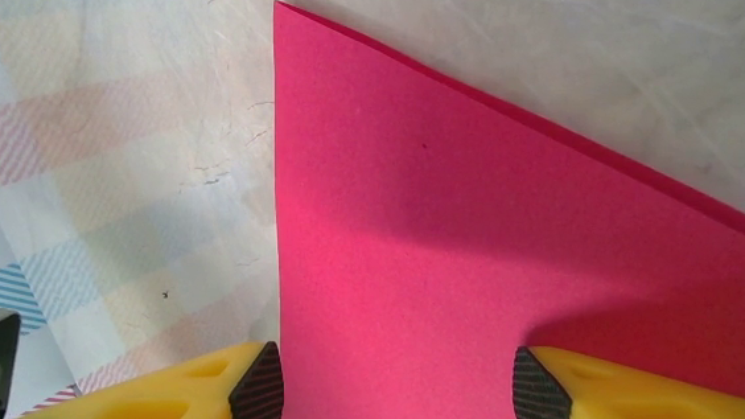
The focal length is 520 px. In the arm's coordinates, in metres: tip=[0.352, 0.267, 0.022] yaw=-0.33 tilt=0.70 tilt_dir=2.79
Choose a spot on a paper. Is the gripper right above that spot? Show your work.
Paper: at (506, 250)
Where the gripper would land: (447, 326)
Error right in the picture ≈ 0.012 m
Error up in the picture ≈ 0.023 m
Picture right, in the arm's axes = (cos(yaw), sin(yaw)) = (cos(-0.33), sin(-0.33)) = (0.946, -0.324)
Picture up, in the arm's axes = (-sin(yaw), cos(yaw)) = (0.324, 0.946)
Move = error right × picture right + error up × picture up = 0.012 × (0.946, -0.324) + 0.023 × (0.324, 0.946) = (0.019, 0.018) m
Target = tip + move = (0.352, 0.267) + (0.019, 0.018) = (0.371, 0.285) m
Length of the move = √(0.019² + 0.018²) = 0.026 m
Lined up (within 0.02 m)? 0.026 ≥ 0.02, so no
